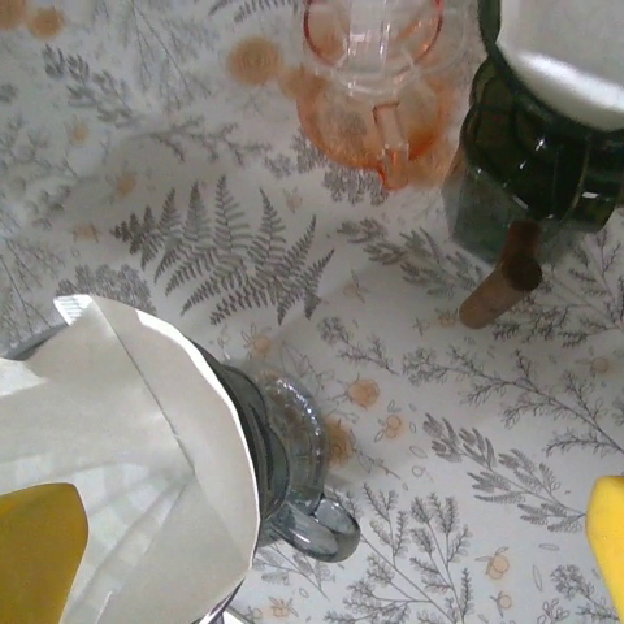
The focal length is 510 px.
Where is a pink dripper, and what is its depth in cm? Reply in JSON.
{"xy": [372, 91], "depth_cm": 25.8}
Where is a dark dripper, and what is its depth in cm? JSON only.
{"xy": [560, 169], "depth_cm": 19.4}
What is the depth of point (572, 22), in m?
0.194
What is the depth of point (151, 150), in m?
0.367
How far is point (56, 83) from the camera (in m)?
0.386
